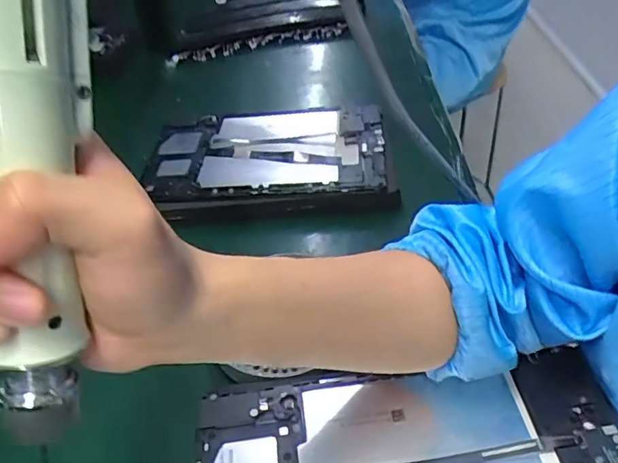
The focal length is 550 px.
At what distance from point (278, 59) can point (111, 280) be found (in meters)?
0.662

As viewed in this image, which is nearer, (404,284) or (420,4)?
(404,284)

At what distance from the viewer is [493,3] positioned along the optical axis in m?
1.092

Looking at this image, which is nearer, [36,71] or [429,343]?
[36,71]

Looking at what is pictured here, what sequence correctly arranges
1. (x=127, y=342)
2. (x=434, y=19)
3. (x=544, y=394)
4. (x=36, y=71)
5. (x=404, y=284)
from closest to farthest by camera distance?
1. (x=36, y=71)
2. (x=127, y=342)
3. (x=404, y=284)
4. (x=544, y=394)
5. (x=434, y=19)

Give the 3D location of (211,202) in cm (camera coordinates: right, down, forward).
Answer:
(-9.0, -2.7, 50.9)

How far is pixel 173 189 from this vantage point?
20.67 inches

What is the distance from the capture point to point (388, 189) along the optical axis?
494 mm

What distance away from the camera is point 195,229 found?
513 millimetres

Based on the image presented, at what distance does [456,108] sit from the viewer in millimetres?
1148

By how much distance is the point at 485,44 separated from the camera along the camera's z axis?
1122mm

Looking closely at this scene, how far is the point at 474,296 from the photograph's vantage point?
0.288m

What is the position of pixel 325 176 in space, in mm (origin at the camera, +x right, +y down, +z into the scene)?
(16, -55, 543)

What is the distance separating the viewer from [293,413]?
0.337 meters

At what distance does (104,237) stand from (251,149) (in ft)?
1.339

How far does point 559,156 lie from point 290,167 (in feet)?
1.006

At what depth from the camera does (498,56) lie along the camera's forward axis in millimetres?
1149

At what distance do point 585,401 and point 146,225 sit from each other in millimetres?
284

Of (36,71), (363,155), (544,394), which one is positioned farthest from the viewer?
(363,155)

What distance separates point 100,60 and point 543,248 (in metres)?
0.727

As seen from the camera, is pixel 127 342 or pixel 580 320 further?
pixel 580 320

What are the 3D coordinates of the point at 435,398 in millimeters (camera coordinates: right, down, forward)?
(77, 102, 334)
